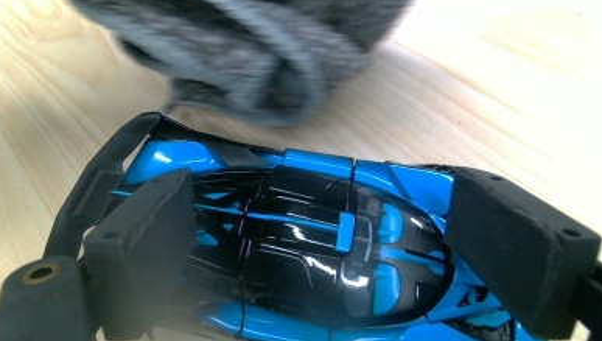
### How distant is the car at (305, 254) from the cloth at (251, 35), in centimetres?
7.4cm.

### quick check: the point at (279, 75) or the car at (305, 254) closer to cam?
The car at (305, 254).

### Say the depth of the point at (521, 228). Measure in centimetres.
6.6cm.

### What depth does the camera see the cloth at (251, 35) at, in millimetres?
113mm.

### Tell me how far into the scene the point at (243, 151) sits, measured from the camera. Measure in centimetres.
11.7cm.

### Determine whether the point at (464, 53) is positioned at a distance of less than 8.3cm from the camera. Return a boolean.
False

